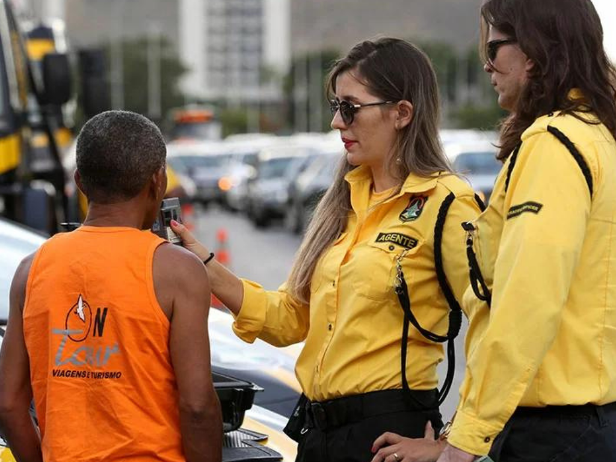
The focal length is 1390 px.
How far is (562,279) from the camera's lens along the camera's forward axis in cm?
268

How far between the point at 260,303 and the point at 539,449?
3.40 ft

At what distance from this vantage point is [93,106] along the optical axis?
12866 millimetres

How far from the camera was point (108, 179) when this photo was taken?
2935 mm

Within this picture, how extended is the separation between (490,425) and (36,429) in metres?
1.09

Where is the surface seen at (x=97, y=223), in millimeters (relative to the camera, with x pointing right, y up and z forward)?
(-448, 16, 2946)

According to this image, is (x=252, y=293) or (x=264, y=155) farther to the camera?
(x=264, y=155)

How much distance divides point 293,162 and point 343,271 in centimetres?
2574

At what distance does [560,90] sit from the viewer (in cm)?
285

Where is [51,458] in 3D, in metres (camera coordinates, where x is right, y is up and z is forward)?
(-0.55, -0.48, 2.94)

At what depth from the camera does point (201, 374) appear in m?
2.91

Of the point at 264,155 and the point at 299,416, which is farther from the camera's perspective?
the point at 264,155

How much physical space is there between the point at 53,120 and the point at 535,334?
44.0 feet

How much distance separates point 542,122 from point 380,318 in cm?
71

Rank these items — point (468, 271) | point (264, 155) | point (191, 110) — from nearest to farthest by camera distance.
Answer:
point (468, 271), point (264, 155), point (191, 110)

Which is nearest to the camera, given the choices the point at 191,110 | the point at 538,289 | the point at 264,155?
the point at 538,289

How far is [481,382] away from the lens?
2.72 meters

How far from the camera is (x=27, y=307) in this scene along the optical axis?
9.62 feet

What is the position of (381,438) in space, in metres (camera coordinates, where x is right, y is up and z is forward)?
(0.17, -0.47, 3.16)

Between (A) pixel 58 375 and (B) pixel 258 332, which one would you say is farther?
(B) pixel 258 332

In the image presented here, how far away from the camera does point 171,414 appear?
293cm

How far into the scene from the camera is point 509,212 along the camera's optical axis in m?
2.78

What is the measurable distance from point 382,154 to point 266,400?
170cm
